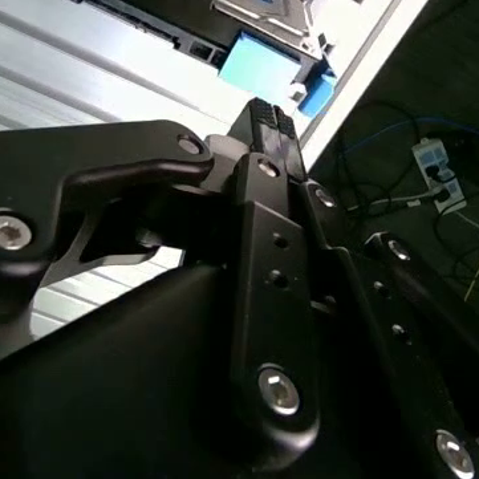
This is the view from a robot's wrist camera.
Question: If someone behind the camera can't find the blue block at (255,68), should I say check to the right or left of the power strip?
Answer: Left.

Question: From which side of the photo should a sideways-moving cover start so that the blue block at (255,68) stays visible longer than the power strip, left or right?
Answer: Right.

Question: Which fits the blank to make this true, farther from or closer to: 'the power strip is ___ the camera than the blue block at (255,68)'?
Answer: Farther from.

